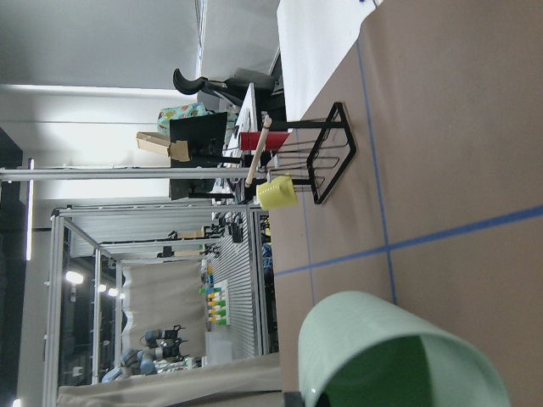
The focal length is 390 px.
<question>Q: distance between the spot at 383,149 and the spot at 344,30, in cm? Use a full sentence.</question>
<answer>The distance from the spot at 383,149 to the spot at 344,30 is 45.1 centimetres.</answer>
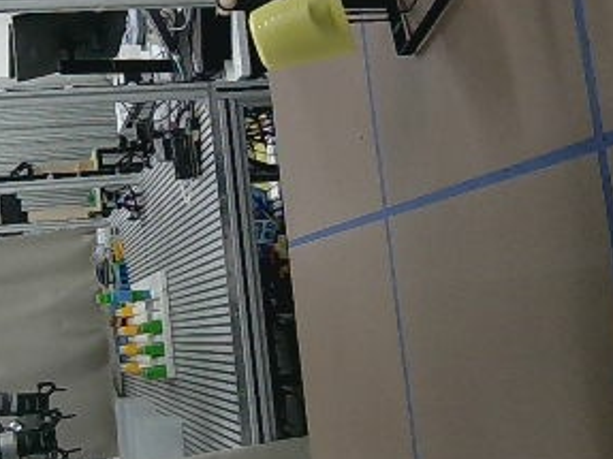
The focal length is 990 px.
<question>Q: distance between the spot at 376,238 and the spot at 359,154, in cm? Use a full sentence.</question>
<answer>The distance from the spot at 376,238 to the spot at 359,154 is 9.9 centimetres.</answer>
